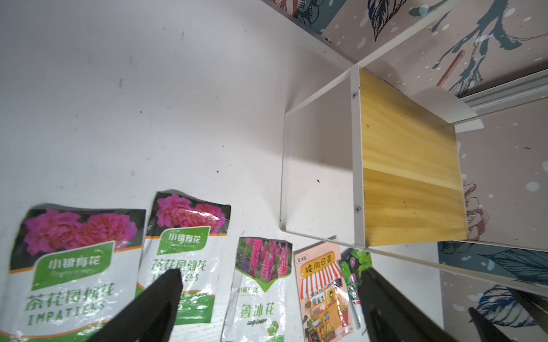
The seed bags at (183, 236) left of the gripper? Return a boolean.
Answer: True
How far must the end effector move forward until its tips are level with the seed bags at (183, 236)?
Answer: 4.9 inches
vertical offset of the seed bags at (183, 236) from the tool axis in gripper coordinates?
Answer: Down: 4.1 inches
